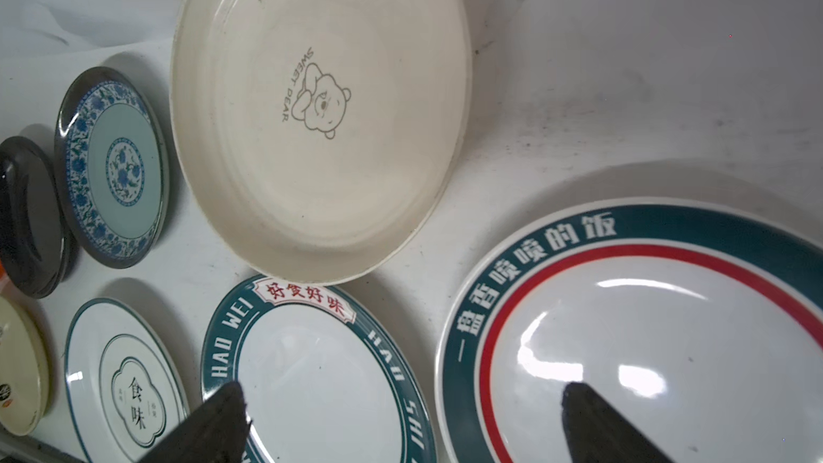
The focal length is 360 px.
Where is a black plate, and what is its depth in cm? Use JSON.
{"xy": [27, 220], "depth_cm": 37.6}
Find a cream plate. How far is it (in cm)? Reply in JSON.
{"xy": [13, 364], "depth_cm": 42.2}
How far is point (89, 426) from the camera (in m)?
0.35
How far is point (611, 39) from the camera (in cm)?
15.7
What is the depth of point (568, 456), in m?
0.18
